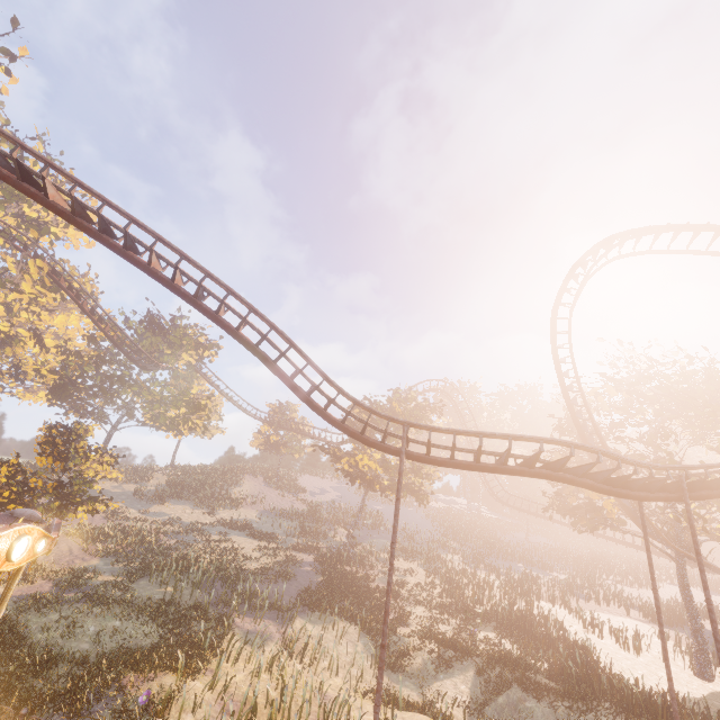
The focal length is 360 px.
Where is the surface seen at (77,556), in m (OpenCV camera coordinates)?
(-16.76, 11.63, 21.33)

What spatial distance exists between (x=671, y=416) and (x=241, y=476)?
4788cm

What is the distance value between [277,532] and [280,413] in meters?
24.4

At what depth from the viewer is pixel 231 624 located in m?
16.1

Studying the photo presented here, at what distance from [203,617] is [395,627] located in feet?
34.8

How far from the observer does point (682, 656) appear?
70.2ft

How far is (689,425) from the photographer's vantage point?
2370 cm

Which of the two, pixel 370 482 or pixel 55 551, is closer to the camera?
pixel 55 551

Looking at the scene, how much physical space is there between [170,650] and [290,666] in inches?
198

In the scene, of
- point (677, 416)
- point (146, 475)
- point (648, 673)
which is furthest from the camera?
point (146, 475)

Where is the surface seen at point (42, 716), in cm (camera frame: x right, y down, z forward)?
(-858, 961, 972)

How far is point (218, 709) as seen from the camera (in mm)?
10883

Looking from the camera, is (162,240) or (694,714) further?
(694,714)

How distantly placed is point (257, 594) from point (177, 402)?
22449 millimetres

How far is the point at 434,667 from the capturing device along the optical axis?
1689 centimetres

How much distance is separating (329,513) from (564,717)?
100 feet

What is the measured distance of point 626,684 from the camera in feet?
52.6

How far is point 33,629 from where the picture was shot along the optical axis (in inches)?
519

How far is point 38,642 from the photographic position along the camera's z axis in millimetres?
12570

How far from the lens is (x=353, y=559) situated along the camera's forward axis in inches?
1216

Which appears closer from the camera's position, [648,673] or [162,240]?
[162,240]

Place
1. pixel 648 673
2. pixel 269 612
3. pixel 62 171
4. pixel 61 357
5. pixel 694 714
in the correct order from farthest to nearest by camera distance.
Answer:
1. pixel 61 357
2. pixel 648 673
3. pixel 269 612
4. pixel 694 714
5. pixel 62 171

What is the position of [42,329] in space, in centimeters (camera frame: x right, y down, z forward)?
(-3288, -320, 3725)
